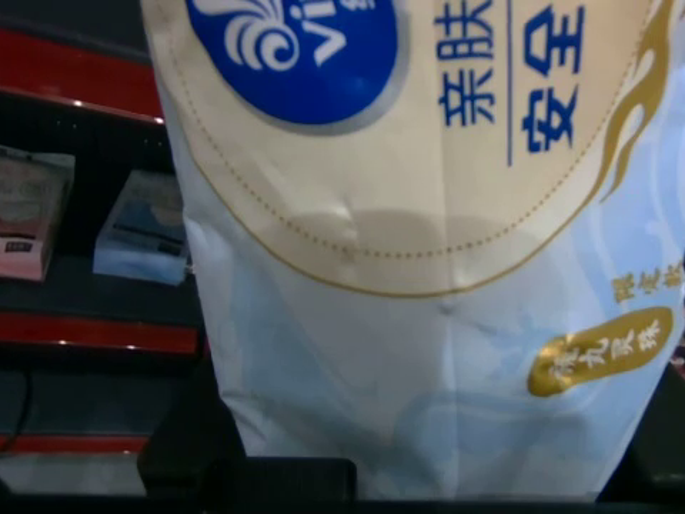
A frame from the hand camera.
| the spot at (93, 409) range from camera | 0.949 m |
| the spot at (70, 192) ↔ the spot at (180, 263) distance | 0.200 m |
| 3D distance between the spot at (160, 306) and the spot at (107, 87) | 0.396 m |
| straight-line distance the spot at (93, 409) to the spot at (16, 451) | 0.145 m |
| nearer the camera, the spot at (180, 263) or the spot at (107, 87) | The spot at (107, 87) |
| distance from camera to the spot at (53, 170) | 0.722 m |
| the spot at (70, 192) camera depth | 0.725 m |
